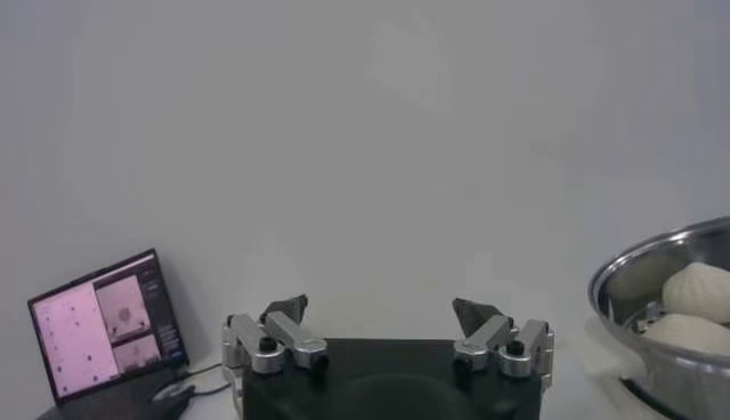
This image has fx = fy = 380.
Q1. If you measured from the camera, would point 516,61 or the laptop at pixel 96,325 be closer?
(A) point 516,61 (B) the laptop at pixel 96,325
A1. A

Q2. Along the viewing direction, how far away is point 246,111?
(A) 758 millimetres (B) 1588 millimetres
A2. A

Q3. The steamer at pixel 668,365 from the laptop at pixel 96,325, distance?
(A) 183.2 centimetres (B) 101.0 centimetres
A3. B

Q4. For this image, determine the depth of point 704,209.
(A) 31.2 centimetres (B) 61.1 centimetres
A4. B

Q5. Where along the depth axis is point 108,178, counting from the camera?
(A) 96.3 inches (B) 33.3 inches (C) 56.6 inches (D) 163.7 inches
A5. B

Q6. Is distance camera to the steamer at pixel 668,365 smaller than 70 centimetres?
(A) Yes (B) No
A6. A

